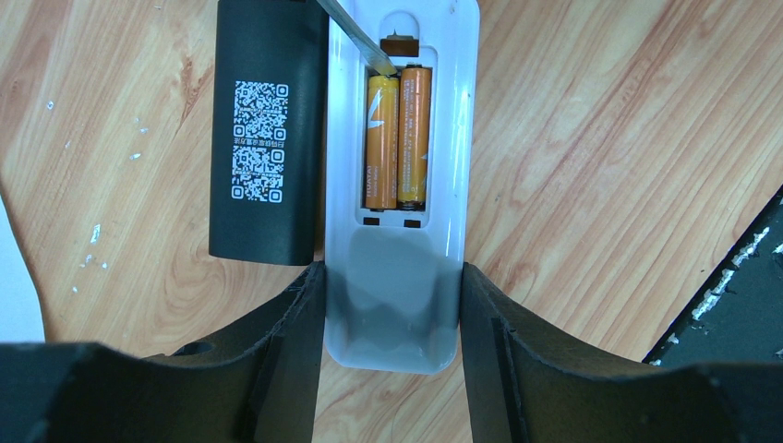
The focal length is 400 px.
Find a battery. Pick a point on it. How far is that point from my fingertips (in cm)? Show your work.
Where the fingertips would meet: at (394, 272), depth ≈ 14.9 cm
Battery: at (381, 85), depth ≈ 12.4 cm
Ahead = object depth − fingertip depth = 12.4 − 14.9 = -2.5 cm
Right of the fingertips ≈ -0.4 cm
Down from the fingertips ≈ -6.1 cm
Straight-line distance = √(ahead² + right² + down²) = √((-2.5)² + (-0.4)² + (-6.1)²) = 6.6 cm
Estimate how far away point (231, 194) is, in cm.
13.9
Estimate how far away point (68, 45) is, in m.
0.154
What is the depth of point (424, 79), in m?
0.123
